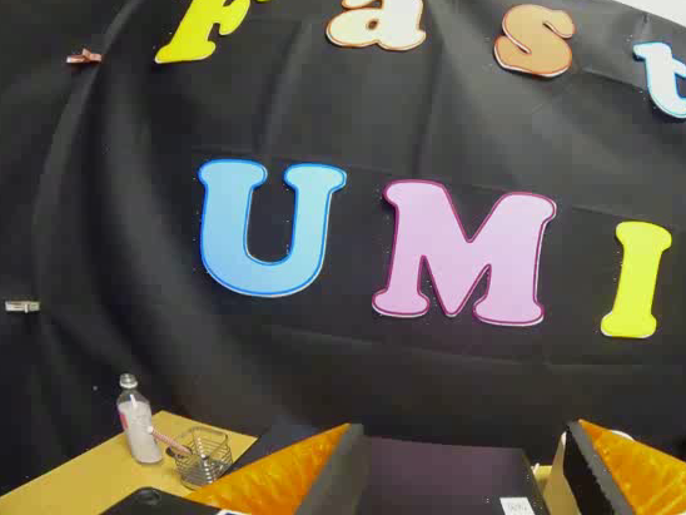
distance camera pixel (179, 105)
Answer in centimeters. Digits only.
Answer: 89.4
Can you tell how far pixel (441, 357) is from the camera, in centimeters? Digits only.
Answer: 80.0
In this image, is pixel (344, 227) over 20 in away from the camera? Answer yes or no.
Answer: Yes
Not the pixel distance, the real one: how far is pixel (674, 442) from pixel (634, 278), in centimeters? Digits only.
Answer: 56.4
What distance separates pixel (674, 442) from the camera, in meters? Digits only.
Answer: 0.714
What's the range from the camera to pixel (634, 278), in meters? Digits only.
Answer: 0.751
